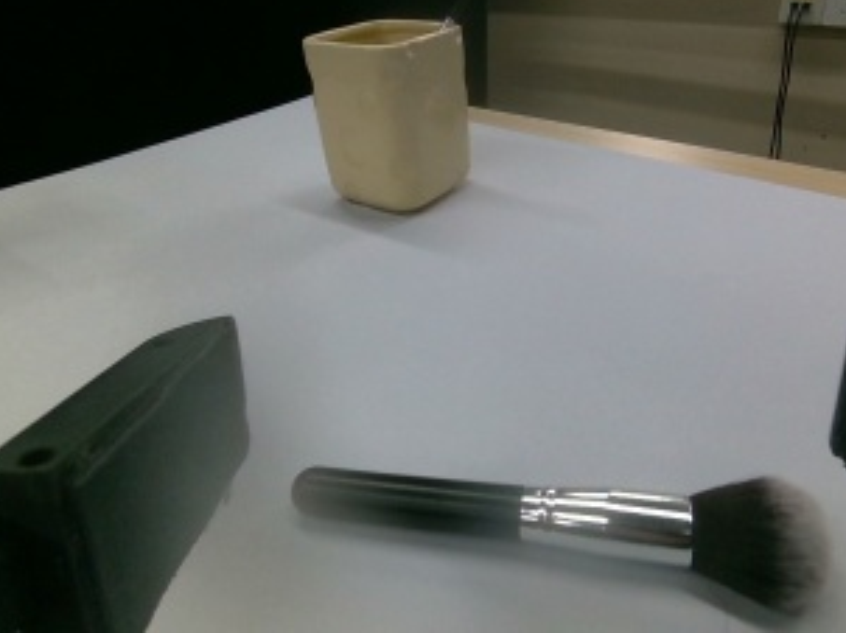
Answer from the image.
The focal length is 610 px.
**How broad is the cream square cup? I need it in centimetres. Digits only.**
9.7

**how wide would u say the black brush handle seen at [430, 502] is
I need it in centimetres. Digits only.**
1.5

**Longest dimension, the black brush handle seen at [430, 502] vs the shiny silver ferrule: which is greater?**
black brush handle

